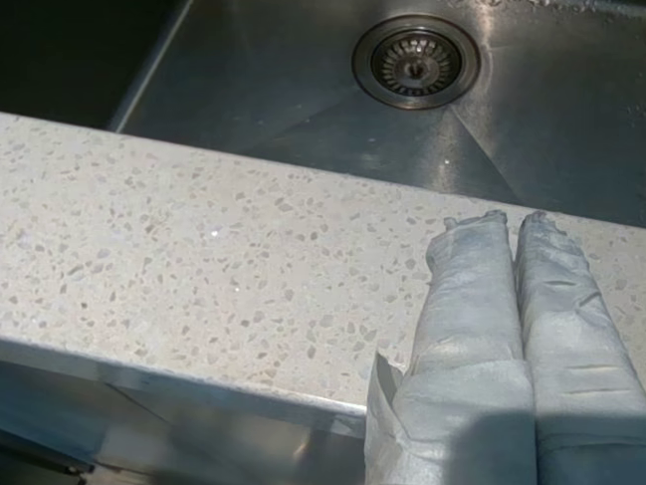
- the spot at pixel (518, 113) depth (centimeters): 56.6
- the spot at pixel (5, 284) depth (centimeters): 28.0
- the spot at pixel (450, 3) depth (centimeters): 64.2
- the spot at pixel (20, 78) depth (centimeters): 51.3
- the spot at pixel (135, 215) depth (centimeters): 28.7
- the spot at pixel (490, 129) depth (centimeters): 56.3
